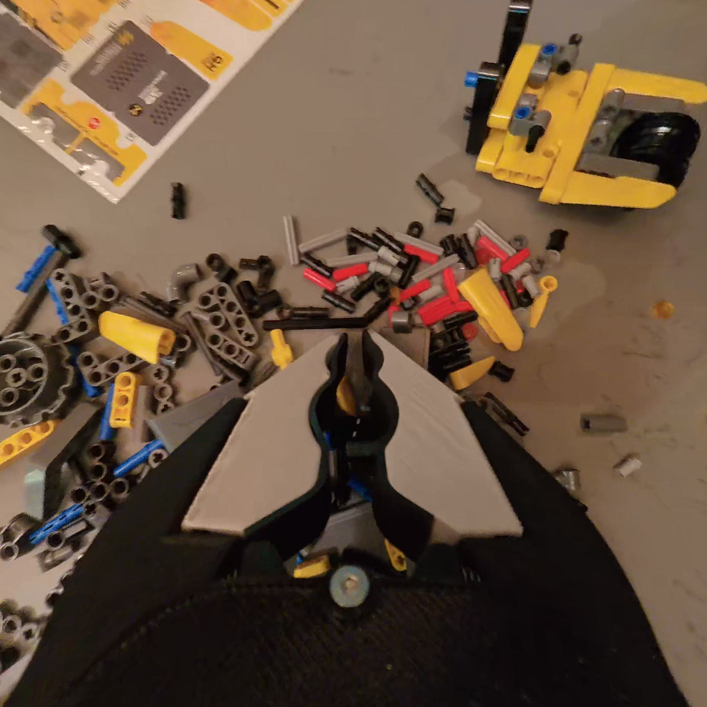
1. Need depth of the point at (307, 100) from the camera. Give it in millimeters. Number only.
175
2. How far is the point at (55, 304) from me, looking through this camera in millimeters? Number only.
156
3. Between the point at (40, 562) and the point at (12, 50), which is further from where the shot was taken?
point at (12, 50)
